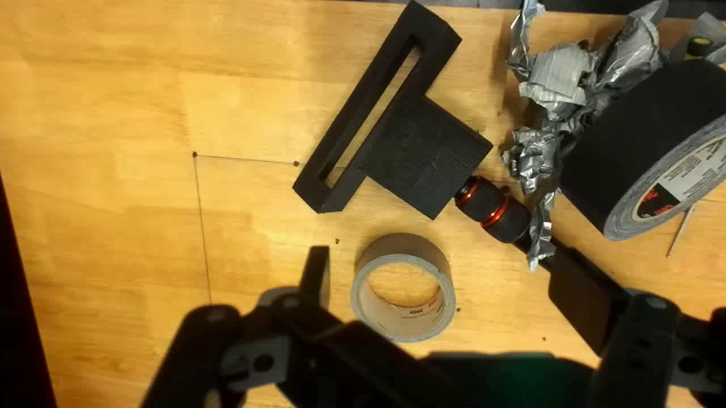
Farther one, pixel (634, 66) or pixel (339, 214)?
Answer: pixel (339, 214)
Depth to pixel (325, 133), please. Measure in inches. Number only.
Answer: 14.0
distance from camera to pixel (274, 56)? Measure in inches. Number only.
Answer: 14.7
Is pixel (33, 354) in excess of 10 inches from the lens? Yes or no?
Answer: Yes
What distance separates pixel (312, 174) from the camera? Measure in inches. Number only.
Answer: 14.3
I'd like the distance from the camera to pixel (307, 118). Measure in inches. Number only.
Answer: 15.2
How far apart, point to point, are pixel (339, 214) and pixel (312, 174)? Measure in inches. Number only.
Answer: 2.6
